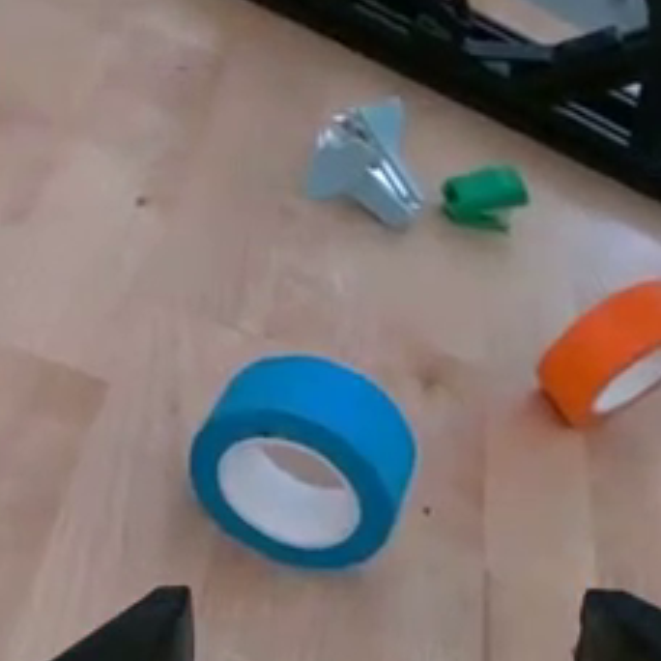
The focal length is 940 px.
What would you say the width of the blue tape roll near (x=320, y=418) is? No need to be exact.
6 cm
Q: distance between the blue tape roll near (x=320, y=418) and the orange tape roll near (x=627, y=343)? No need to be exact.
16 cm
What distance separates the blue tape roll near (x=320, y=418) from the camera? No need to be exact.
25 cm
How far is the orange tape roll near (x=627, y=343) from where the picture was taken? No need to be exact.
35 cm
